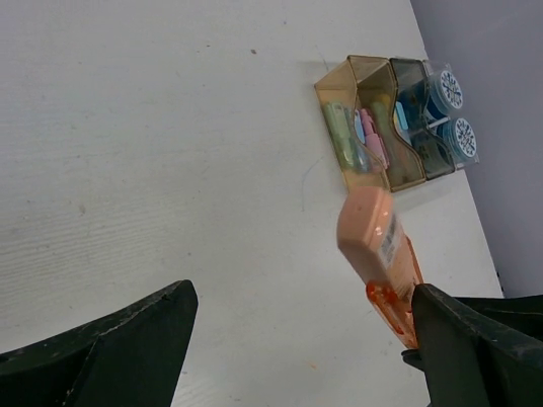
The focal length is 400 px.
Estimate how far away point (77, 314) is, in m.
0.284
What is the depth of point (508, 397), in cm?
7.5
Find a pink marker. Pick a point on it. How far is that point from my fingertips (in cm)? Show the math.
Where the fingertips would meet: at (302, 291), depth ≈ 14.9 cm
Pink marker: at (375, 144), depth ≈ 51.4 cm
Forward = object depth − fingertip depth = 51.4 − 14.9 = 36.5 cm
Right of the fingertips ≈ 8.1 cm
Down from the fingertips ≈ -14.9 cm
Total distance = √(forward² + right² + down²) = √(36.5² + 8.1² + (-14.9)²) = 40.2 cm
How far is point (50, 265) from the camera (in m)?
0.278
